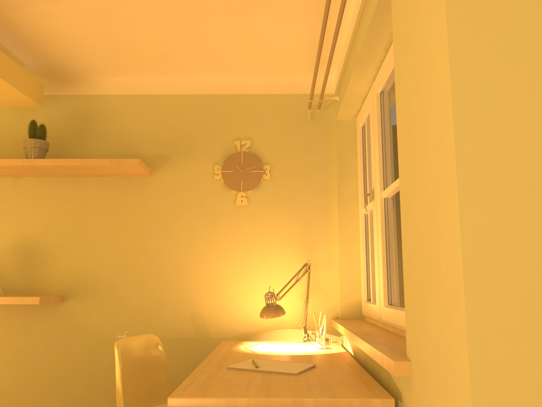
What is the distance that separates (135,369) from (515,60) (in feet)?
6.97

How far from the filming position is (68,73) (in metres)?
3.06

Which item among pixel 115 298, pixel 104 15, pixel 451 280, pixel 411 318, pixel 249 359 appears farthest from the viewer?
pixel 115 298

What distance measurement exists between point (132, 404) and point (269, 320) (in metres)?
0.94

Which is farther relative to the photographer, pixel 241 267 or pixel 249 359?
pixel 241 267

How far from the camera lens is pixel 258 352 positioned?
91.2 inches

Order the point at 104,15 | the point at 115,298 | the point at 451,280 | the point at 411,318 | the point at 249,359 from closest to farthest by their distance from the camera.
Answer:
the point at 451,280 → the point at 411,318 → the point at 249,359 → the point at 104,15 → the point at 115,298

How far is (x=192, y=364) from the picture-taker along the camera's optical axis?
2.85 metres

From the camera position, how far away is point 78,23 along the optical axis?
2.47 m

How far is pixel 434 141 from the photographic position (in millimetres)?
1129

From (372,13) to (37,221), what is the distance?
2389 mm

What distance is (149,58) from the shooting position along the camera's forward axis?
9.38ft

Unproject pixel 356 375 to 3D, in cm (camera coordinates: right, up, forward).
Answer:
(31, -63, 173)

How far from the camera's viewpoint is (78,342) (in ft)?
9.47

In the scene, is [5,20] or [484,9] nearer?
[484,9]

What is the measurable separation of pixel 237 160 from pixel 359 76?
100 cm

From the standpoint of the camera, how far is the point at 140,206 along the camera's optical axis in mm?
3022

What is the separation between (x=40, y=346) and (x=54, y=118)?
1461 mm

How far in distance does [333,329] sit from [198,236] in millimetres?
1023

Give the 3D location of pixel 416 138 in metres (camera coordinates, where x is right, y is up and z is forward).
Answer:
(0.40, 0.18, 1.28)

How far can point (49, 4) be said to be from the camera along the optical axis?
2305 mm

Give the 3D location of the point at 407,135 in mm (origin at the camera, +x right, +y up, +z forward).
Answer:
(396, 196, 1360)

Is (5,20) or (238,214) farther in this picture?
(238,214)
